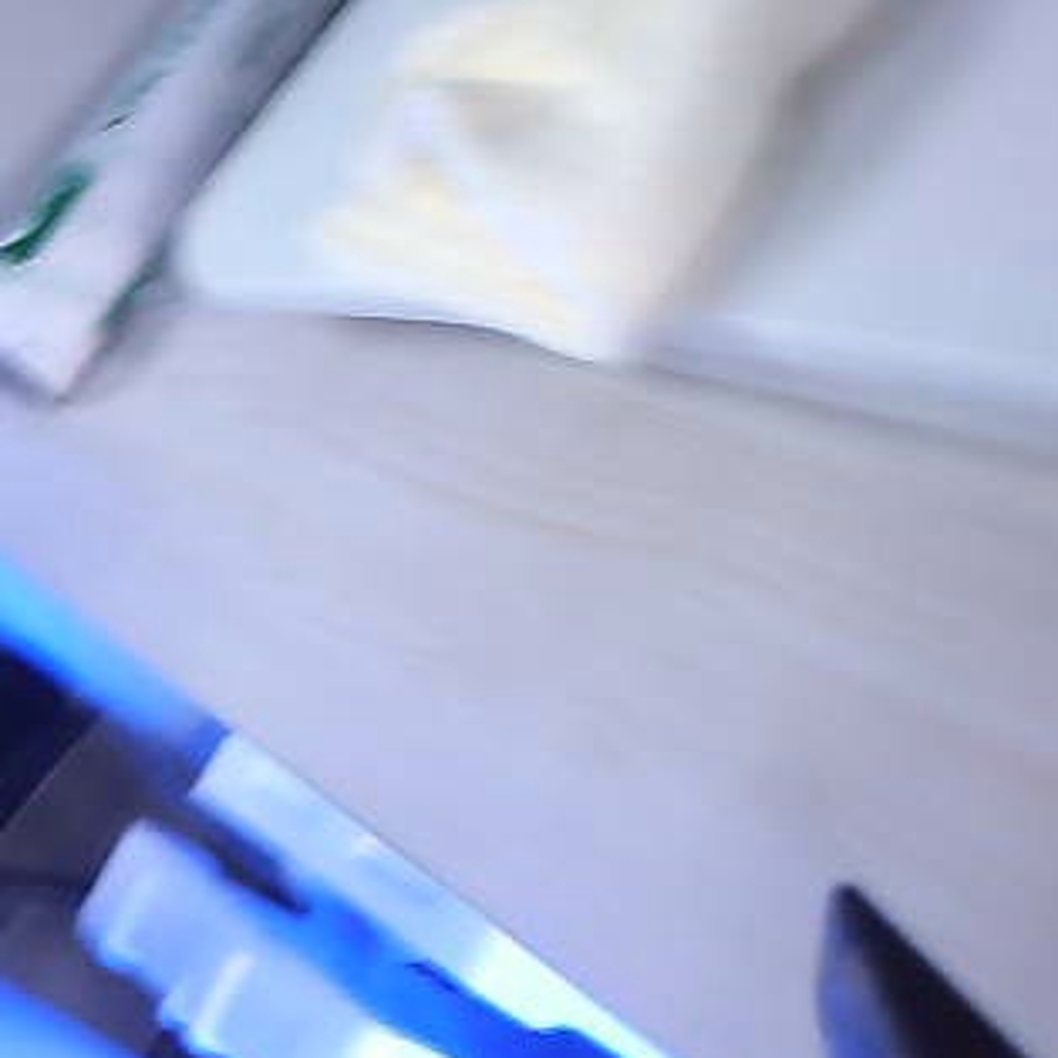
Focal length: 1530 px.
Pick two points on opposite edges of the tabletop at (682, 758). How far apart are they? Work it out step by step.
Actual size ≈ 17.7 cm
Edge pixels: (629, 1020), (757, 396)
Apparent size = sqrt((757 - 629)^2 + (1020 - 396)^2) = 637 px
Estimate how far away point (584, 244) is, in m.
0.398
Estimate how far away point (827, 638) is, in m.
0.388
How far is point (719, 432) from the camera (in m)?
0.456
